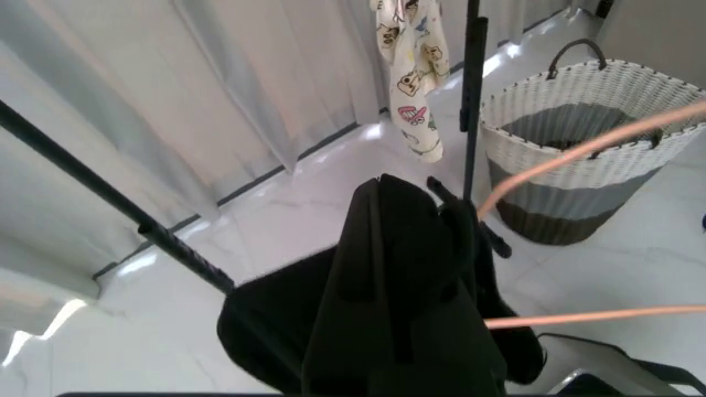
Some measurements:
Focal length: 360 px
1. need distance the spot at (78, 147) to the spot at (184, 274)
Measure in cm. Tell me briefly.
Around 58 cm.
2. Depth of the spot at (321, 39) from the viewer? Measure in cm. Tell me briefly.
Around 131 cm.
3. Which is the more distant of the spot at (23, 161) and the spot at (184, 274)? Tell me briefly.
The spot at (184, 274) is the more distant one.
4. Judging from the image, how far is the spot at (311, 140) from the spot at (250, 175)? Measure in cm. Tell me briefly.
Looks like 31 cm.
